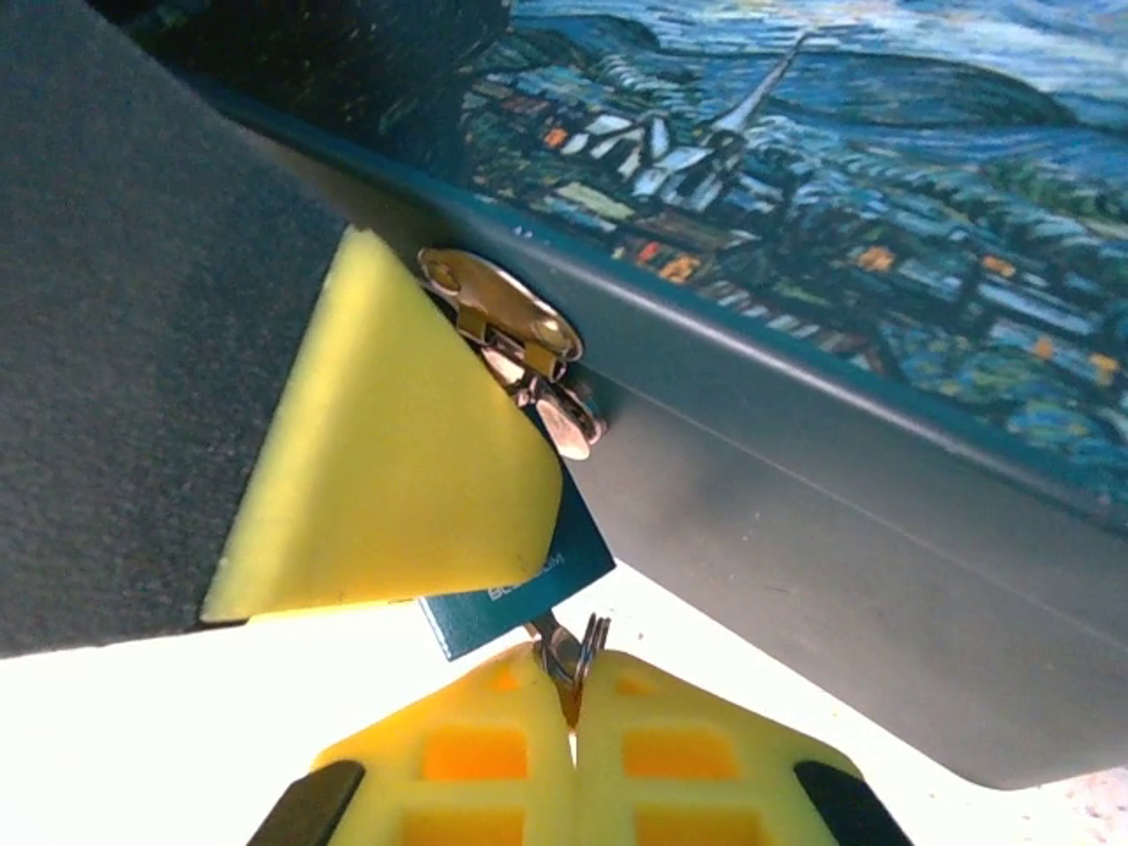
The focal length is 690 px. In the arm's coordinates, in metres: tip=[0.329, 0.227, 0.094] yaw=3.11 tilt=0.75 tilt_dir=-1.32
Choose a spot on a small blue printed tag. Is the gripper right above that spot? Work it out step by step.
Small blue printed tag: pixel (520, 591)
Going straight down, the gripper lands at: (663, 651)
Error right in the picture ≈ -0.004 m
Error up in the picture ≈ 0.013 m
Picture right, in the arm's axes = (cos(yaw), sin(yaw)) = (cos(3.11), sin(3.11)) = (-1.000, 0.032)
Picture up, in the arm's axes = (-sin(yaw), cos(yaw)) = (-0.032, -1.000)
Move = error right × picture right + error up × picture up = -0.004 × (-1.000, 0.032) + 0.013 × (-0.032, -1.000) = (0.004, -0.013) m
Goal = tip + move = (0.329, 0.227) + (0.004, -0.013) = (0.333, 0.214) m
Length of the move = √(0.004² + (-0.013)²) = 0.014 m
Lined up (within 0.02 m)? 0.014 < 0.02, so yes
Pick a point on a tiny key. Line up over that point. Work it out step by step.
Tiny key: pixel (568, 651)
Going straight down, the gripper lands at: (663, 651)
Error right in the picture ≈ 0.001 m
Error up in the picture ≈ 0.005 m
Picture right, in the arm's axes = (cos(yaw), sin(yaw)) = (cos(3.11), sin(3.11)) = (-1.000, 0.032)
Picture up, in the arm's axes = (-sin(yaw), cos(yaw)) = (-0.032, -1.000)
Move = error right × picture right + error up × picture up = 0.001 × (-1.000, 0.032) + 0.005 × (-0.032, -1.000) = (-0.001, -0.005) m
Goal = tip + move = (0.329, 0.227) + (-0.001, -0.005) = (0.328, 0.222) m
Length of the move = √((-0.001)² + (-0.005)²) = 0.005 m
Lined up before the move (within 0.02 m)? 0.005 < 0.02, so yes
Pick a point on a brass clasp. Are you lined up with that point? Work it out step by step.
Brass clasp: pixel (503, 321)
Going straight down, the gripper lands at: (663, 651)
Error right in the picture ≈ -0.002 m
Error up in the picture ≈ 0.044 m
Picture right, in the arm's axes = (cos(yaw), sin(yaw)) = (cos(3.11), sin(3.11)) = (-1.000, 0.032)
Picture up, in the arm's axes = (-sin(yaw), cos(yaw)) = (-0.032, -1.000)
Move = error right × picture right + error up × picture up = -0.002 × (-1.000, 0.032) + 0.044 × (-0.032, -1.000) = (0.001, -0.044) m
Goal = tip + move = (0.329, 0.227) + (0.001, -0.044) = (0.330, 0.183) m
Length of the move = √(0.001² + (-0.044)²) = 0.044 m
Lined up (within 0.02 m)? 0.044 ≥ 0.02, so no
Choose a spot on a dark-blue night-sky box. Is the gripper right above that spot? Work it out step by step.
Dark-blue night-sky box: pixel (829, 353)
Going straight down, the gripper lands at: (663, 651)
Error right in the picture ≈ 0.033 m
Error up in the picture ≈ 0.032 m
Picture right, in the arm's axes = (cos(yaw), sin(yaw)) = (cos(3.11), sin(3.11)) = (-1.000, 0.032)
Picture up, in the arm's axes = (-sin(yaw), cos(yaw)) = (-0.032, -1.000)
Move = error right × picture right + error up × picture up = 0.033 × (-1.000, 0.032) + 0.032 × (-0.032, -1.000) = (-0.034, -0.031) m
Goal = tip + move = (0.329, 0.227) + (-0.034, -0.031) = (0.295, 0.196) m
Length of the move = √((-0.034)² + (-0.031)²) = 0.046 m
Lined up (within 0.02 m)? 0.046 ≥ 0.02, so no
